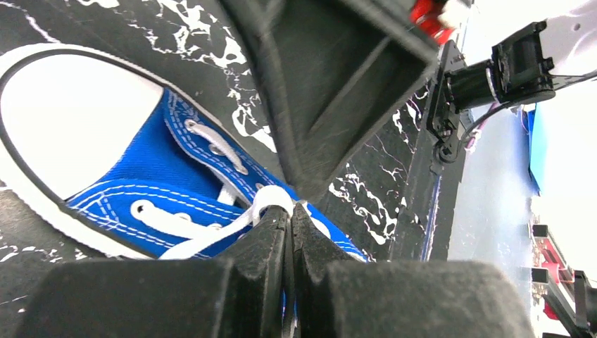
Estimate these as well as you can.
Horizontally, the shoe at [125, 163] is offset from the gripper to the left.
